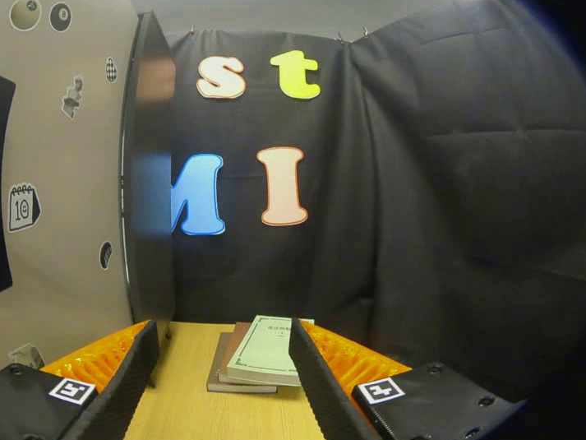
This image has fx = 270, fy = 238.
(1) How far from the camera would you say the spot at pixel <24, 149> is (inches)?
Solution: 5 inches
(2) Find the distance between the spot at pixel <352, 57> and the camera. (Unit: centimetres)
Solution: 89 centimetres
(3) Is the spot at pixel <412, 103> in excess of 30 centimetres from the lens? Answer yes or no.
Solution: yes
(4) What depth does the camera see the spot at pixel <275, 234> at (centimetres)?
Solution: 81 centimetres
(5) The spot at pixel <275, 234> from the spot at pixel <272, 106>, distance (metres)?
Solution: 0.48 metres
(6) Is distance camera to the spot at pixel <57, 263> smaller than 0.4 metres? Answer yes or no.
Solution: yes
